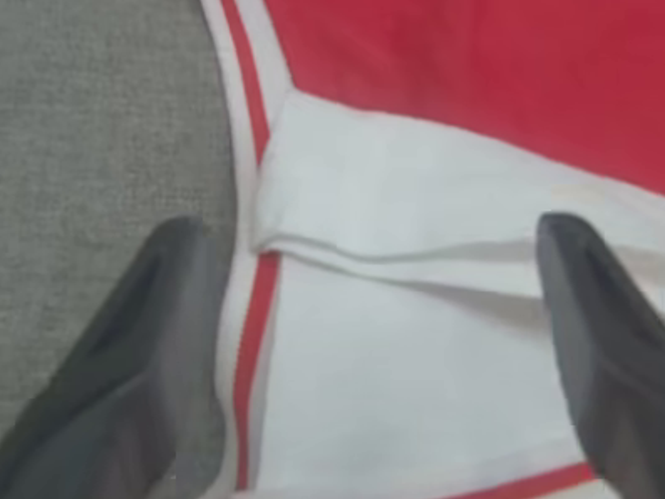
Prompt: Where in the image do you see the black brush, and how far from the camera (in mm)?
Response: There isn't a black brush in this view.

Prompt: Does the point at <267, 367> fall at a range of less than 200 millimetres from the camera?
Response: yes

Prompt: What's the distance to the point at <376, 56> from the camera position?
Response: approximately 190 millimetres

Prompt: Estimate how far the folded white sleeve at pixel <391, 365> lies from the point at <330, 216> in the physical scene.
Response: approximately 29 millimetres

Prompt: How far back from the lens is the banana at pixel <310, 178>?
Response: I don't see any banana in this image.

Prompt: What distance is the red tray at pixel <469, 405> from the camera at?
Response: I can't tell, because I don't see any red tray.

